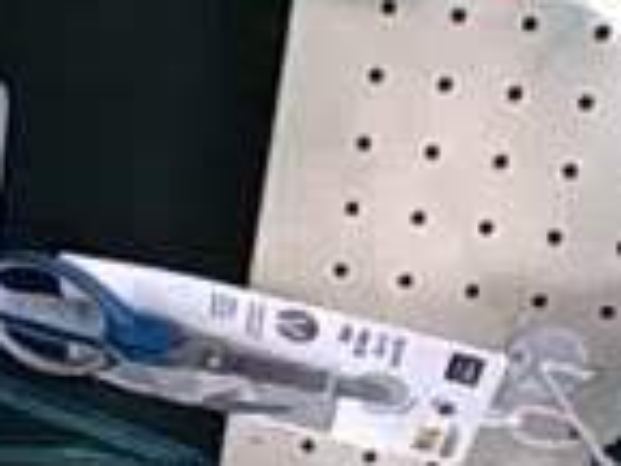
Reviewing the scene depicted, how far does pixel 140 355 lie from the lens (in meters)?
0.383

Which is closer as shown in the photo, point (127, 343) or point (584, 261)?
point (127, 343)

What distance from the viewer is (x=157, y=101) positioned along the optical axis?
480 millimetres

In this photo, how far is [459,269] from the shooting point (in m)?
0.439

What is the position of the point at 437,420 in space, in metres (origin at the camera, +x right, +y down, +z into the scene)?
(0.048, 0.075, 0.384)

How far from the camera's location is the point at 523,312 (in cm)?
44.4

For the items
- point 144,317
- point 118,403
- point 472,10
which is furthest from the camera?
point 118,403

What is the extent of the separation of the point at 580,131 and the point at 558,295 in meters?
0.072

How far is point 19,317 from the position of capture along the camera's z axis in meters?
0.376

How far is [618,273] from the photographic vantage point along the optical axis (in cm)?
44.2

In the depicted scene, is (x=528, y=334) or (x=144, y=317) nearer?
(x=144, y=317)

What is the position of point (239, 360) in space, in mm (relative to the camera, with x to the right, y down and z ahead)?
(-30, 51, 378)

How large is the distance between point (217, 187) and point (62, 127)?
8.8 cm

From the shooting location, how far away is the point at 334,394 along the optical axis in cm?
38.1

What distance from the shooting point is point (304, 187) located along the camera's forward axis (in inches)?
16.94

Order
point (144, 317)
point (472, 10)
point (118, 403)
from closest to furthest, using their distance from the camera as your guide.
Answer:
point (144, 317), point (472, 10), point (118, 403)

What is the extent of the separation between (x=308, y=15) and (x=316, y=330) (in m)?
0.143

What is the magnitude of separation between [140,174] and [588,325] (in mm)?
226

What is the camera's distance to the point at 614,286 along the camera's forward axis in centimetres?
44.3

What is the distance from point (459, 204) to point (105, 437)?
0.188 metres

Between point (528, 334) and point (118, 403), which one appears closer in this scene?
point (528, 334)

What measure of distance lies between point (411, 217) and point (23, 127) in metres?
0.206

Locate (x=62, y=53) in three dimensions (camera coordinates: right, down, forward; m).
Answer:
(-0.129, -0.094, 0.475)
